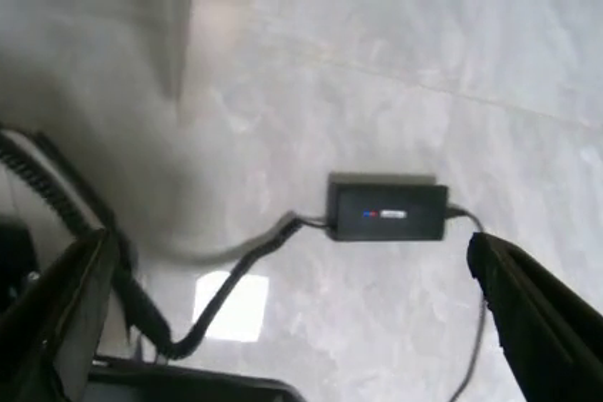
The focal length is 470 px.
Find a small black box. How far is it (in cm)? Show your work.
Pixel: (375, 211)
Endpoints: (387, 183), (387, 240)
Size in the image = 240 - 183 = 57 px
Actual size ~ 9.4 cm
Depth = focal length * actual size / size in the image = 470 * 9.4 / 57 = 77.5 cm
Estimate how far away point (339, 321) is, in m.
0.844
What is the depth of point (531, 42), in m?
0.786
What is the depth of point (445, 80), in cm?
79.2
